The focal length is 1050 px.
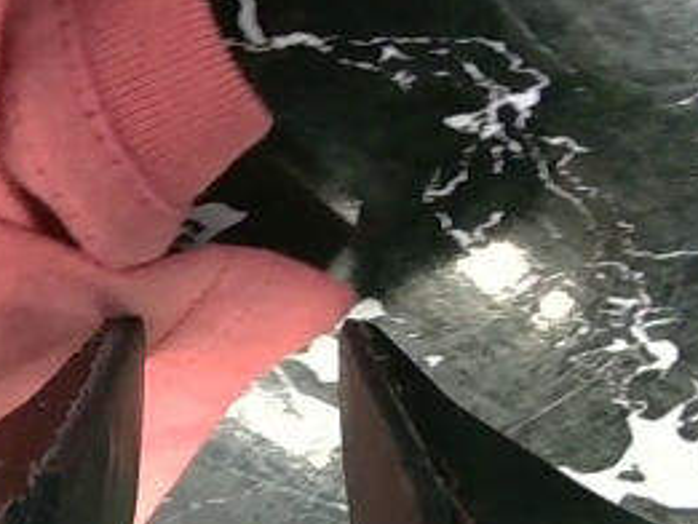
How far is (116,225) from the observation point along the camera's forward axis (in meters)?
0.135

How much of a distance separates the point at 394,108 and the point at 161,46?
0.032 metres

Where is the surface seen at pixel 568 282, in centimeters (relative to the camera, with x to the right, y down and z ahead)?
(3.1, 0.3, 15.2)

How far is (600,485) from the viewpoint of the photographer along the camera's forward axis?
17.3 cm

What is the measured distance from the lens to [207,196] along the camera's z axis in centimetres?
14.9

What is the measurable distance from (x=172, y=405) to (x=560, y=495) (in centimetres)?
8.1

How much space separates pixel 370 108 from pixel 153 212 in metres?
0.032

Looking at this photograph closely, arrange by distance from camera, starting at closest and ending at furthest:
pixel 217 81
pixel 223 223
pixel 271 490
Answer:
pixel 217 81
pixel 223 223
pixel 271 490

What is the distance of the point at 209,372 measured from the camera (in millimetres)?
155

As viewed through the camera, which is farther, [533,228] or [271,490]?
[271,490]

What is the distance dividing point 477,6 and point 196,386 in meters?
0.068

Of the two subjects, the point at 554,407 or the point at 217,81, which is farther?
the point at 554,407

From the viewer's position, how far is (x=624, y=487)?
17.3 centimetres

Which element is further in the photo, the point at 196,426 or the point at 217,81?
the point at 196,426

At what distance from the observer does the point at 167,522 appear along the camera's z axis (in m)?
0.187

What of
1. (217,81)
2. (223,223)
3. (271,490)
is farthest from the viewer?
(271,490)

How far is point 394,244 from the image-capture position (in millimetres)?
151

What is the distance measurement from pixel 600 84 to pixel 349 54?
32mm

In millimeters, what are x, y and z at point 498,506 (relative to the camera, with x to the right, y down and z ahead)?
(12, 20, 86)

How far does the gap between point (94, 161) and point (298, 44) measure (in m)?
0.030

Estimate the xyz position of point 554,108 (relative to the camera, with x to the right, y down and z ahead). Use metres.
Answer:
(0.026, -0.020, 0.137)

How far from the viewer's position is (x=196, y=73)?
0.421 feet

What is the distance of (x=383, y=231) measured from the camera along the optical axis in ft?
0.491
